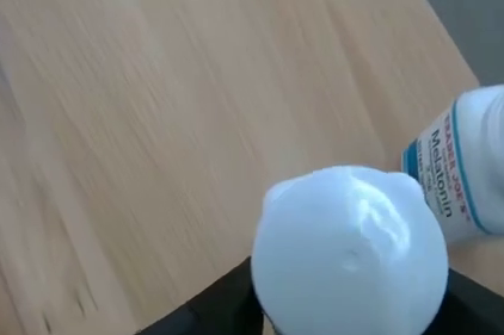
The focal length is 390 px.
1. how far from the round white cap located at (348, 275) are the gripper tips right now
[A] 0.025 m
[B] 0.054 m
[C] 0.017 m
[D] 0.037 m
D
